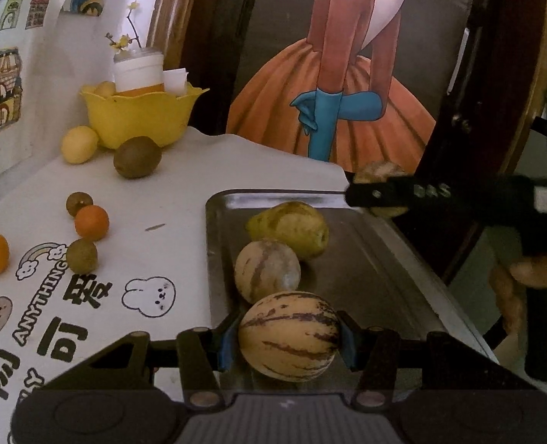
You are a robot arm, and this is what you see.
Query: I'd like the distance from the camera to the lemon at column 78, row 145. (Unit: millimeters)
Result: 319 millimetres.
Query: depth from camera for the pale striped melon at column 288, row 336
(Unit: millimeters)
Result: 114 millimetres.
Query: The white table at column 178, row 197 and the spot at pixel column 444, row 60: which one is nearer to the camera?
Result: The white table at column 178, row 197.
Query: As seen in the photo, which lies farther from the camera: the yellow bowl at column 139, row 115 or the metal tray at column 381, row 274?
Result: The yellow bowl.
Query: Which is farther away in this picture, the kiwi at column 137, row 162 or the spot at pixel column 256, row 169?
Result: The spot at pixel column 256, row 169.
